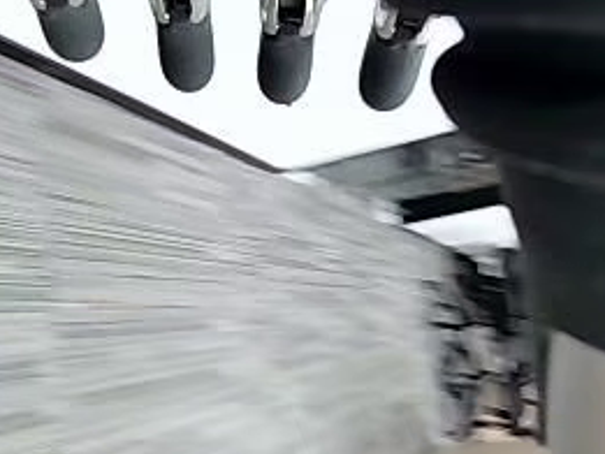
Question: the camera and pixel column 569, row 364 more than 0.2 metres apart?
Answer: no

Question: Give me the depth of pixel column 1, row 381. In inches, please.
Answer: I'd say 39 inches.

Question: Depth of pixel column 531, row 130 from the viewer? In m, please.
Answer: Maybe 0.07 metres.

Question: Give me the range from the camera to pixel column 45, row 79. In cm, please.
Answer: I'd say 122 centimetres.

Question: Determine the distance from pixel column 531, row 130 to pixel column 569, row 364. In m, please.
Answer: Estimated: 0.03 metres.

